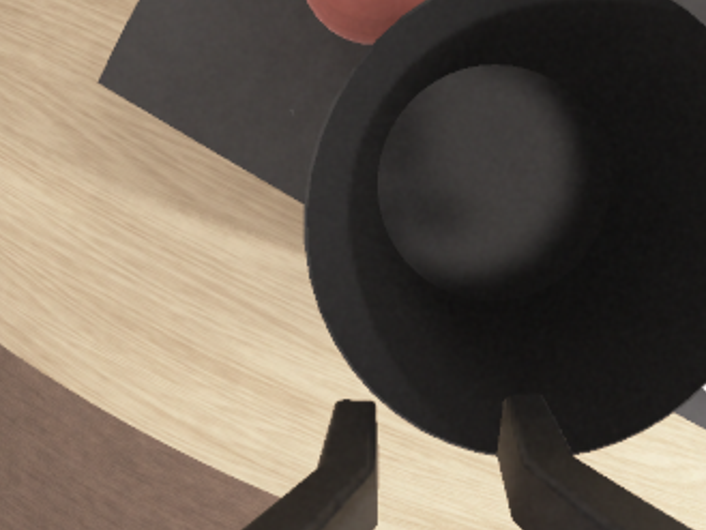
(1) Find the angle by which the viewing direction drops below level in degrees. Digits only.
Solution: 74
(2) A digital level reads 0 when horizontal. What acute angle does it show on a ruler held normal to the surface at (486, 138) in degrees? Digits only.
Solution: 90
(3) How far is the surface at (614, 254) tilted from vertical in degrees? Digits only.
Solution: 11
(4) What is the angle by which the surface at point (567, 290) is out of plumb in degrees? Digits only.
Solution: 12
